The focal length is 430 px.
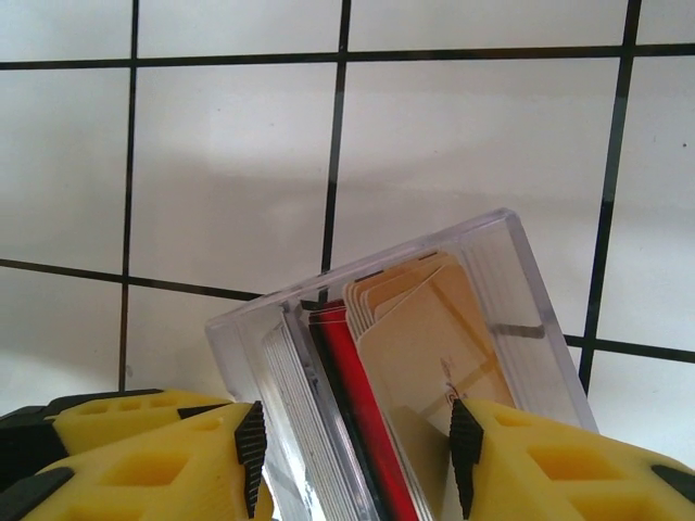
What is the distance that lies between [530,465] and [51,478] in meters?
0.07

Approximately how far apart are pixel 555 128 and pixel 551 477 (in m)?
0.12

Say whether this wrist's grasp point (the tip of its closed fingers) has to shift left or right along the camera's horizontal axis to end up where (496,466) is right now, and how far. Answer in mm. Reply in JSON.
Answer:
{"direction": "right", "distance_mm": 21}

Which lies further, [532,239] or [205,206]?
[205,206]

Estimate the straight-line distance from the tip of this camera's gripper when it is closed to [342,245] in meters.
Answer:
0.09

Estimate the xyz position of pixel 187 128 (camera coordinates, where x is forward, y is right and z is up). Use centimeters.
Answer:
(18.9, -7.1, 6.0)

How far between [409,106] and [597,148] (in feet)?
0.22

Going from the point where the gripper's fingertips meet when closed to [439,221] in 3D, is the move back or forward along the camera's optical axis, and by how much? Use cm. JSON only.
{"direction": "forward", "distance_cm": 6.9}

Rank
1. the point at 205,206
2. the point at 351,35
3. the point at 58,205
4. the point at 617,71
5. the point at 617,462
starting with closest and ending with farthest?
the point at 617,462 → the point at 617,71 → the point at 351,35 → the point at 205,206 → the point at 58,205

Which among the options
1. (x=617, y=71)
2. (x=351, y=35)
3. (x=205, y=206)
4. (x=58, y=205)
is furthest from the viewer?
(x=58, y=205)

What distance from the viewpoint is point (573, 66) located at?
0.482 ft

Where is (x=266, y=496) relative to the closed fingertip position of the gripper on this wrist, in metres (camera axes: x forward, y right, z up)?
(0.026, -0.025, -0.030)

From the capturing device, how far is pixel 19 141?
216 millimetres

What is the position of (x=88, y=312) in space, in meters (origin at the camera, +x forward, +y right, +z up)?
(0.211, -0.128, -0.023)

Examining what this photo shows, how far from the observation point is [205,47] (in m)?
0.18

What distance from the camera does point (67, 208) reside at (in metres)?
0.21

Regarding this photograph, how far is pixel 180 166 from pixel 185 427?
14.3cm

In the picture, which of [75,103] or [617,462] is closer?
[617,462]

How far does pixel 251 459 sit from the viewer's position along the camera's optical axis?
0.09m

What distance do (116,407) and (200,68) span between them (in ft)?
0.47

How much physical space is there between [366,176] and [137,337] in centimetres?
13.3

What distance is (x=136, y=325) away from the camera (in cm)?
20.4

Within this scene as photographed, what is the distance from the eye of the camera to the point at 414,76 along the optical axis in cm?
16.1

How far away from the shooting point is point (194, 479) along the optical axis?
6.1 centimetres

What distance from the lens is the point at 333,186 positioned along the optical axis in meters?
0.17

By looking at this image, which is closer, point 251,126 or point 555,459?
point 555,459

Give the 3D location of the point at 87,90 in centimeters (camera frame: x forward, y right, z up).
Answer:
(20.2, -12.4, 8.3)
